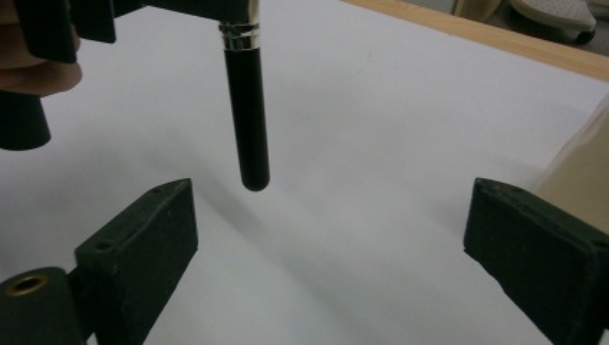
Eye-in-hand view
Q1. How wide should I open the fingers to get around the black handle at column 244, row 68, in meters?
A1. Around 0.014 m, I'd say.

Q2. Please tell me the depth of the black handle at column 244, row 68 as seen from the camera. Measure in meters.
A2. About 0.134 m.

